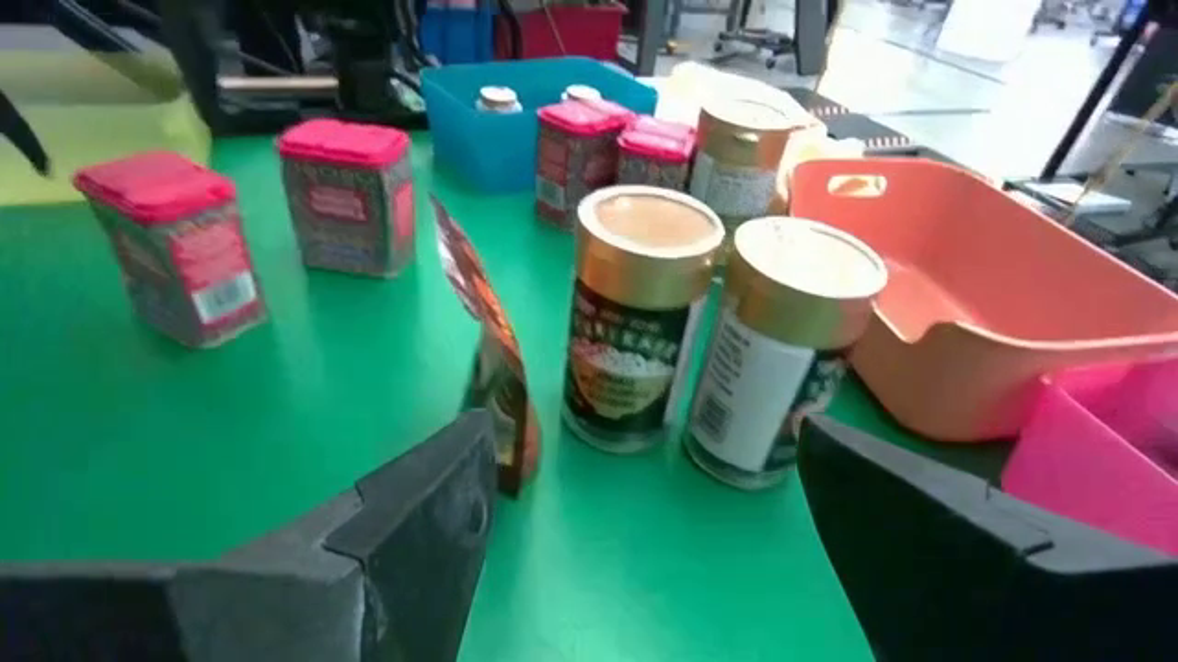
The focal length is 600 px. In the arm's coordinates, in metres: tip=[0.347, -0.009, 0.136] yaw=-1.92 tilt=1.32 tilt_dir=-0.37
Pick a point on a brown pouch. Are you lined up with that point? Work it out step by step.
Brown pouch: pixel (488, 368)
Spot straight below the gripper: below the image
Gap right in the image ≈ -0.049 m
Gap up in the image ≈ 0.106 m
Image right, in the arm's axes = (cos(yaw), sin(yaw)) = (cos(-1.92), sin(-1.92)) = (-0.342, -0.940)
Image up, in the arm's axes = (-sin(yaw), cos(yaw)) = (0.940, -0.342)
Move = gap right · image right + gap up · image up = -0.049 · (-0.342, -0.940) + 0.106 · (0.940, -0.342) = (0.116, 0.010) m
Target = tip + move = (0.347, -0.009) + (0.116, 0.010) = (0.463, 0.001) m
Distance to move = √(0.116² + 0.010²) = 0.116 m
Lined up (within 0.02 m)? 0.116 ≥ 0.02, so no
